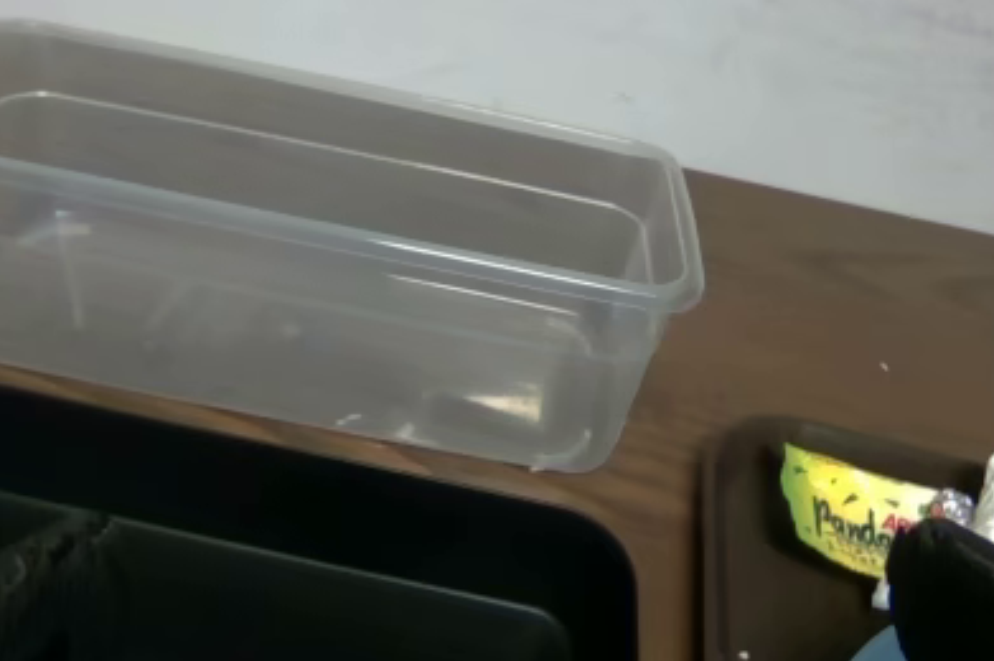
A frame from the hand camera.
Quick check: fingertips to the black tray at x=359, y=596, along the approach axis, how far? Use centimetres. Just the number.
12.3
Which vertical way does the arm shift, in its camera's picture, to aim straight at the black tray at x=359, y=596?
down
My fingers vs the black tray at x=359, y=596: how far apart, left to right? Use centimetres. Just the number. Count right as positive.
-4.8
